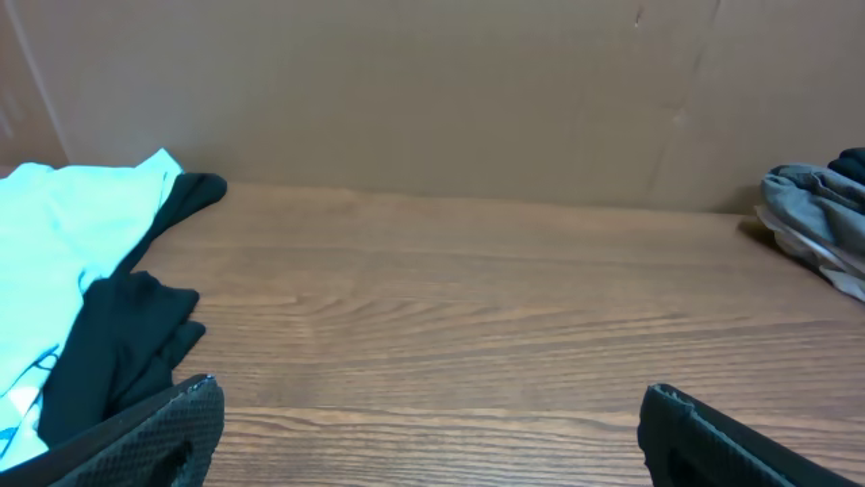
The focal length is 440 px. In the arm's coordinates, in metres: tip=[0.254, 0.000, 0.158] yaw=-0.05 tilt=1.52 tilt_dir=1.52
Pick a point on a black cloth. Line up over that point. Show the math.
Black cloth: at (133, 336)
Where the gripper would land: below the picture
Gap right in the picture ~ -0.193 m
Gap up in the picture ~ 0.164 m
Picture right, in the arm's axes = (cos(yaw), sin(yaw)) = (cos(-0.05), sin(-0.05)) = (0.999, -0.050)
Picture up, in the arm's axes = (-sin(yaw), cos(yaw)) = (0.050, 0.999)
Move = gap right * picture right + gap up * picture up = -0.193 * (0.999, -0.050) + 0.164 * (0.050, 0.999) = (-0.185, 0.173) m
Target = tip + move = (0.254, 0.000) + (-0.185, 0.173) = (0.069, 0.173) m
Length of the move = sqrt((-0.185)**2 + 0.173**2) = 0.253 m
Lined up already (within 0.02 m)? 0.253 >= 0.02, so no
